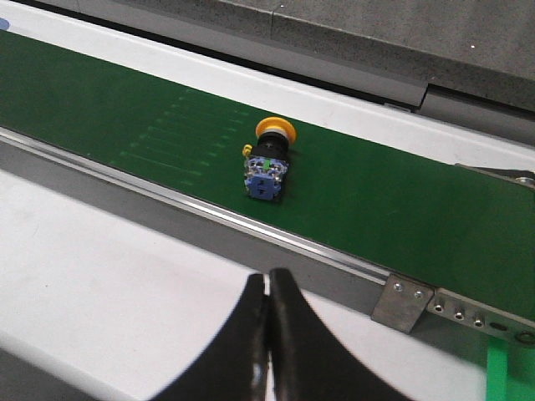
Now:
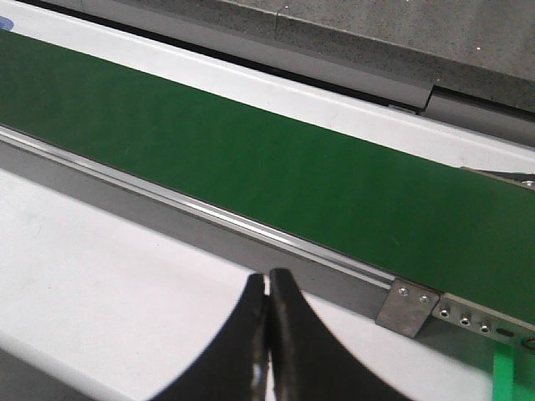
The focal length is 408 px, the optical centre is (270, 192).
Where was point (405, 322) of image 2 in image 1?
[399, 317]
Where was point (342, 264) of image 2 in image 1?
[338, 261]
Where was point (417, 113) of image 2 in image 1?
[412, 111]
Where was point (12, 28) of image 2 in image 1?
[8, 28]
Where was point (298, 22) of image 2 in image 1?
[293, 22]
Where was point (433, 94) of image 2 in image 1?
[428, 92]
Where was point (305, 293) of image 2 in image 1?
[304, 291]
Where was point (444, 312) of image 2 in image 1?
[438, 307]
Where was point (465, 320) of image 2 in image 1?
[459, 314]
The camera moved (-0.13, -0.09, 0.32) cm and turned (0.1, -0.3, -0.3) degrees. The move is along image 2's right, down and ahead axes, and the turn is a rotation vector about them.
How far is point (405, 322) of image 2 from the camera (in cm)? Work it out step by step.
Match in image 1: (399, 317)
Lens distortion: small
Corrected for the turn = (399, 317) rotated by (-0.1, 0.3, 0.3) degrees = (401, 319)
Shift in x = 401 - 405 = -4 px, too small to triangulate
Estimated depth: about 32.9 cm
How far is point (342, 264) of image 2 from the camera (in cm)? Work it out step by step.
Match in image 1: (338, 261)
Lens distortion: small
Corrected for the turn = (338, 261) rotated by (-0.1, 0.3, 0.3) degrees = (340, 262)
Shift in x = 340 - 342 = -2 px, too small to triangulate
Estimated depth: about 31.4 cm
